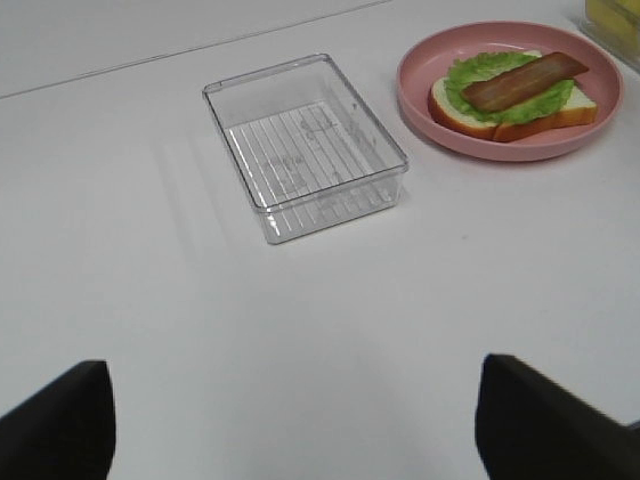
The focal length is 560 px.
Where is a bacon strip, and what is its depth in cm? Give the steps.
Location: (515, 86)
Endpoints: (470, 103), (578, 61)
Span in pixels = √((578 - 470)² + (103 - 61)²) = 116 px
True span ≈ 11.7 cm
Depth = focal length · true span / span in pixels = 560 · 11.7 / 116 = 56.5 cm
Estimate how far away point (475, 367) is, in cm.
38.9
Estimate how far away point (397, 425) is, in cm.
36.6
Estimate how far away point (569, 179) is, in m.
0.50
